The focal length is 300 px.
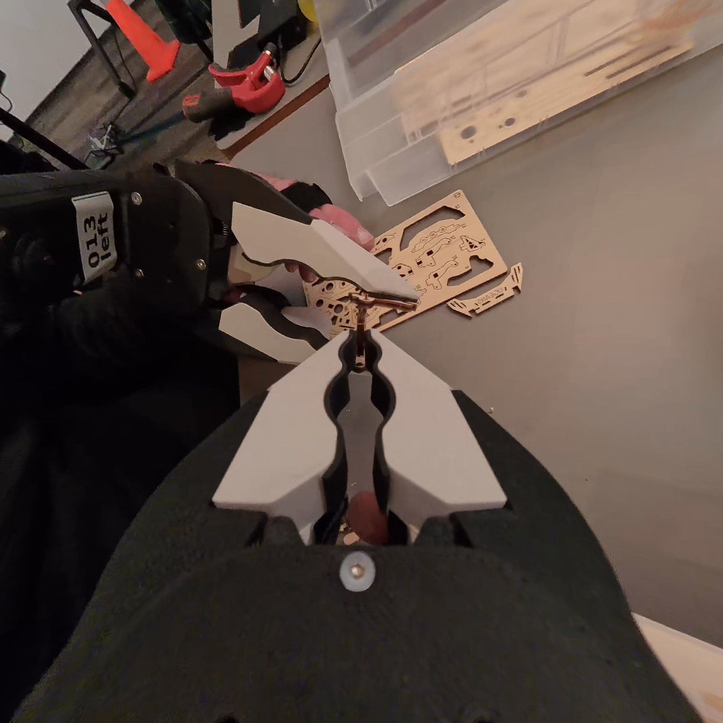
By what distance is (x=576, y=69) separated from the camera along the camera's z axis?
0.203 meters

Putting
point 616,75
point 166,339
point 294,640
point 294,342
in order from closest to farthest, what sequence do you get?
1. point 294,640
2. point 294,342
3. point 616,75
4. point 166,339

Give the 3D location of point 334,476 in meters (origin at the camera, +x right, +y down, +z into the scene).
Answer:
(-0.006, 0.027, 0.071)

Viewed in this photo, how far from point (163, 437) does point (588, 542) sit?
0.364m

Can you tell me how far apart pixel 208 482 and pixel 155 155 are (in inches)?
116.20

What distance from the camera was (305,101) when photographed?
40.2 cm

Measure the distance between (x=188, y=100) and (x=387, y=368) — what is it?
575 mm

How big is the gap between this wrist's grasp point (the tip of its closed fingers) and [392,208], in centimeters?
18.9

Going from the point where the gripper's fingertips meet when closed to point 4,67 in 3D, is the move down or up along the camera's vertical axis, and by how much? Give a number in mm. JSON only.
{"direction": "up", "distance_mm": 2907}

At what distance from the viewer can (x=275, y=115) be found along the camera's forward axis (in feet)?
1.346

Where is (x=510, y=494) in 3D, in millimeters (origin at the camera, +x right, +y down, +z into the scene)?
(32, 29, 66)

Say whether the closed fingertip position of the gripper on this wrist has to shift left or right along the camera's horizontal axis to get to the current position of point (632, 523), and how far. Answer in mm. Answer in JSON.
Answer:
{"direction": "right", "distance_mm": 144}

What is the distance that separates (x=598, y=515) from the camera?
16.9 cm

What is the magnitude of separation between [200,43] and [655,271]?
1938mm

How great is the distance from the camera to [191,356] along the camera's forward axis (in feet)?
1.101

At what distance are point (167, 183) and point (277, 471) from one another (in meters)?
0.156

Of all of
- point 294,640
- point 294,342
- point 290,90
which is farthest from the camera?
point 290,90

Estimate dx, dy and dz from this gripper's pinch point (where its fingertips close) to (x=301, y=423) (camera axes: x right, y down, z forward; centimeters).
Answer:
(-1.7, 3.2, -7.0)

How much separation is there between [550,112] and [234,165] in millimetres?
383

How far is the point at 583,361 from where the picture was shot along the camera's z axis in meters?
0.191

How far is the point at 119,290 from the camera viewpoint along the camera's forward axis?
26.7 centimetres

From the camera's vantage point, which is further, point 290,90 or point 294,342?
point 290,90

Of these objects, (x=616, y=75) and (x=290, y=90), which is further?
(x=290, y=90)

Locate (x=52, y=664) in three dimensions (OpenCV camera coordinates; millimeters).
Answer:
(-179, 176, 176)

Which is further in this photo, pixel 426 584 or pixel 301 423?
pixel 301 423

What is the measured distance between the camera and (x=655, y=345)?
178mm

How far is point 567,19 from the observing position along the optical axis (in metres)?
0.174
